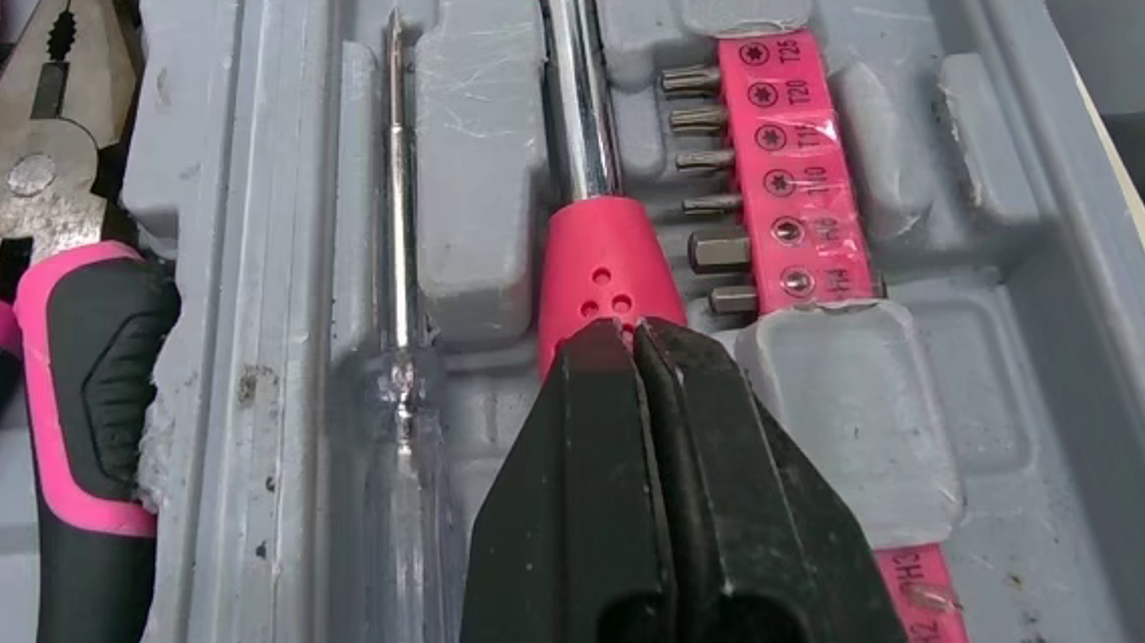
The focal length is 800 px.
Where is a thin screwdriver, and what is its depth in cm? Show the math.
Location: (412, 537)
Opposite edges: (365, 379), (442, 378)
Size in the image = sqrt((442 - 365)**2 + (379 - 378)**2) = 77 px
Real size ~ 1.0 cm
Distance from the camera = focal length * real size / size in the image = 800 * 1.0 / 77 = 10.4 cm
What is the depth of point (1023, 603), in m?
0.104
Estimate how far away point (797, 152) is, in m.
0.117
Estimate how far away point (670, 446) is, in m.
0.071
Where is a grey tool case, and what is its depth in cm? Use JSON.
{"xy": [1023, 345], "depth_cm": 11.6}
